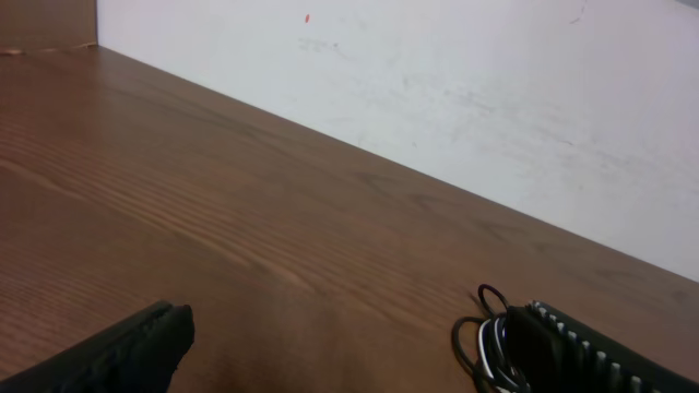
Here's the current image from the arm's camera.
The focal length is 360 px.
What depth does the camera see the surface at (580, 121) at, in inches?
21.3 in.
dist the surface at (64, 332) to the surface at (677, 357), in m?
0.620 m.
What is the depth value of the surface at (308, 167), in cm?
50.7 cm.
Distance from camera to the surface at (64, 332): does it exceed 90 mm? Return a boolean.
True
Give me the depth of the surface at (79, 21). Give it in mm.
573 mm.
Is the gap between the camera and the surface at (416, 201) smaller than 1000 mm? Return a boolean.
True
